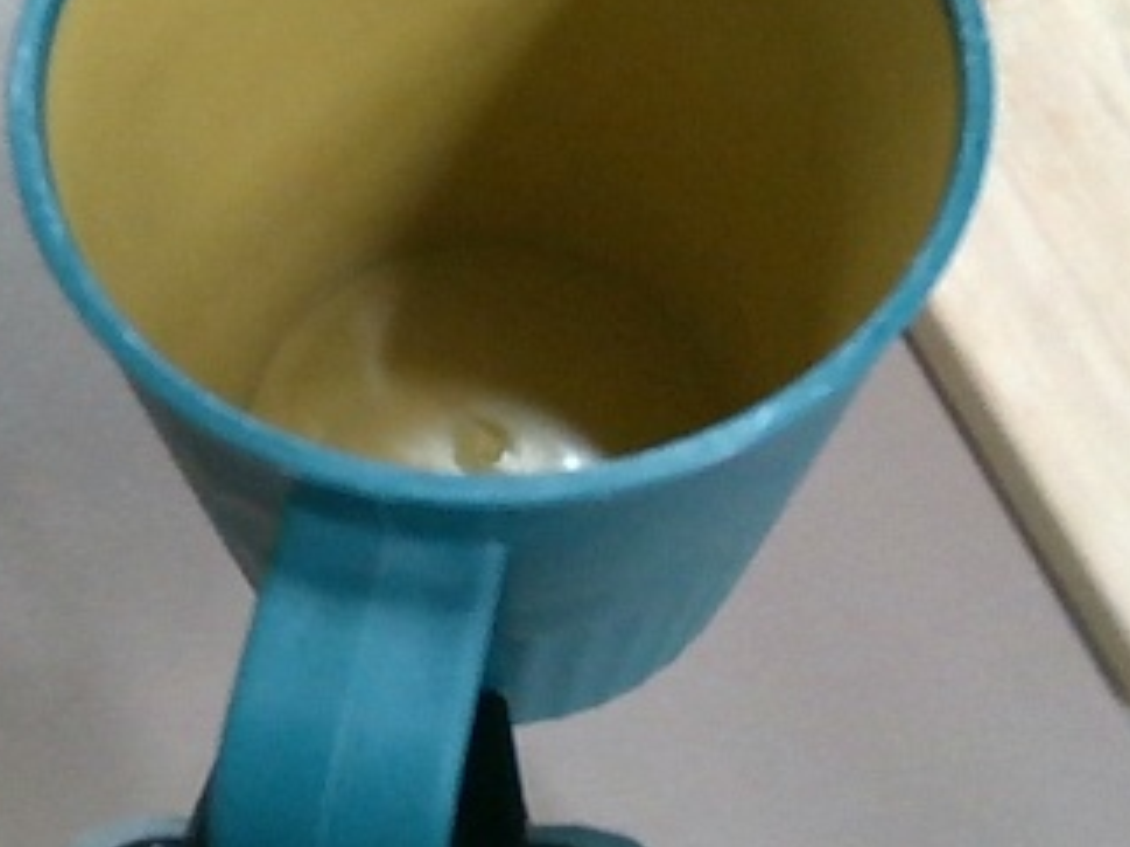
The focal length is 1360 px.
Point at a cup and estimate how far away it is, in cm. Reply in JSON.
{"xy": [502, 92], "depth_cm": 17.4}
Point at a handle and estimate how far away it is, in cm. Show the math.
Location: (369, 635)
Edges: (236, 688), (470, 731)
Size in the image = √((470 - 236)² + (731 - 688)²) = 238 px
True size ≈ 1.9 cm
Distance from the camera = focal length · true size / size in the image = 1360 · 1.9 / 238 = 10.9 cm
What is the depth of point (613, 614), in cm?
12.8
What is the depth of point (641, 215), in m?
0.19
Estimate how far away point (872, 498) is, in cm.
34.6
